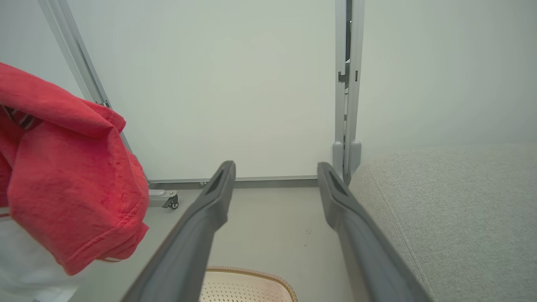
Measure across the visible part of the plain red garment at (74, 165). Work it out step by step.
True size ≈ 15.1 cm
Edge pixels: (74, 96), (74, 274)
Size in pixels = 274 - 96 = 178 px
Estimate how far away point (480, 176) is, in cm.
34.8
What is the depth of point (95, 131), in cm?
17.1
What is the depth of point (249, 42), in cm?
70.3
